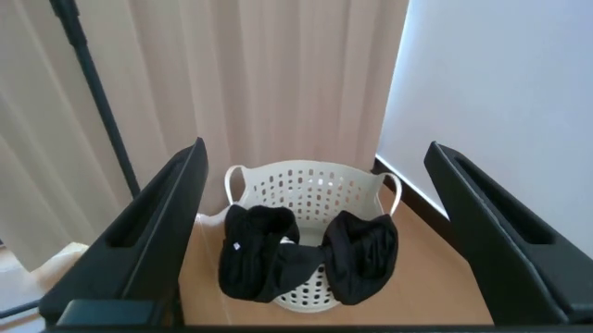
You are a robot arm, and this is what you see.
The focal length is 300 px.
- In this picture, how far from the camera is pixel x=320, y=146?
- About 126.8 centimeters from the camera.
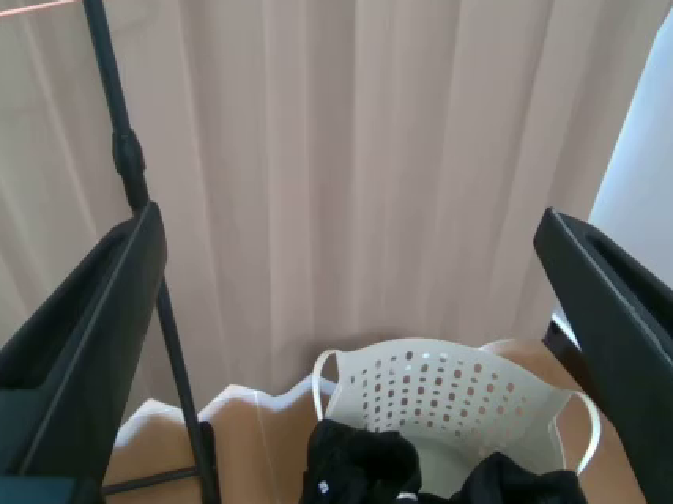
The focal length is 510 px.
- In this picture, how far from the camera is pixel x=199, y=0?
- About 79.3 centimeters from the camera.
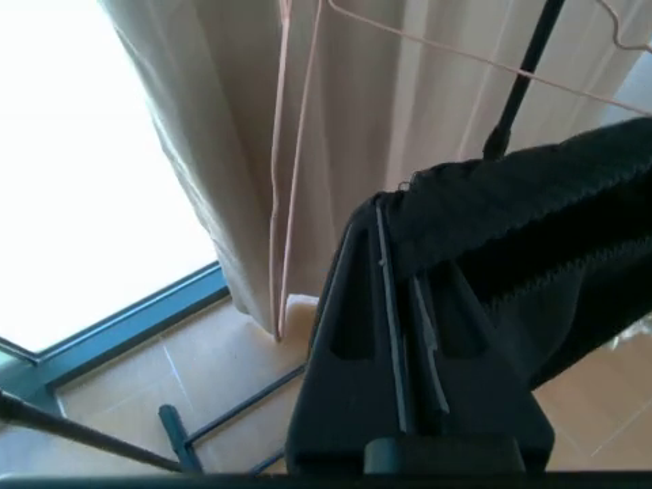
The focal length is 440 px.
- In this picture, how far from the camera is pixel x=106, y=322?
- About 130.6 centimeters from the camera.
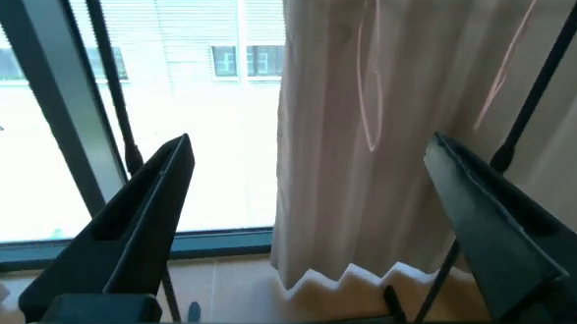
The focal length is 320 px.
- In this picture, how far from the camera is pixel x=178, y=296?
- About 124.9 centimeters from the camera.
